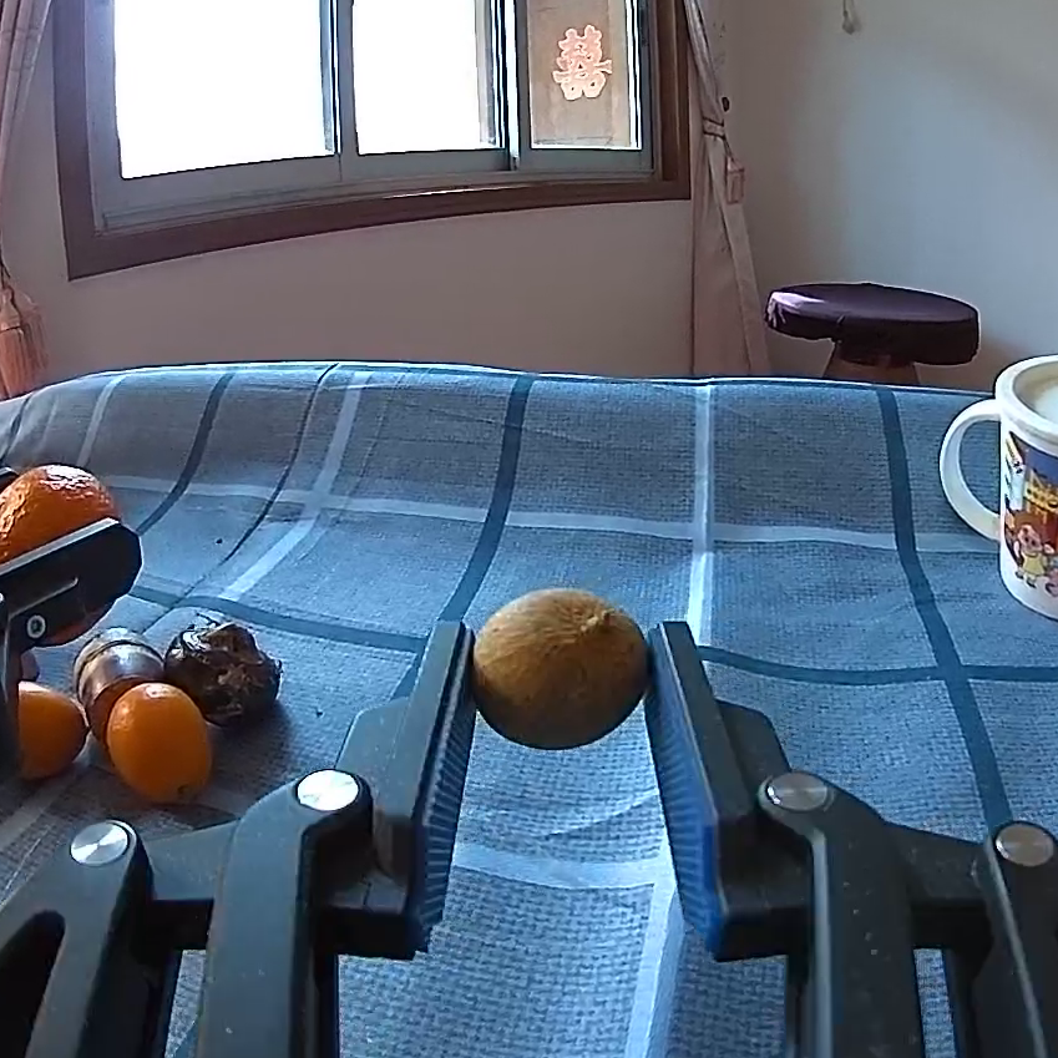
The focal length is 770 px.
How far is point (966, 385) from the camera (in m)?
2.181
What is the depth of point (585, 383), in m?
0.439
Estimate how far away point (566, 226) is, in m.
1.957
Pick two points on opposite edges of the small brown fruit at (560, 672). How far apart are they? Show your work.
Real size ≈ 2.5 cm
Endpoints: (560, 588), (560, 750)
Size in the image = 750 − 588 = 162 px
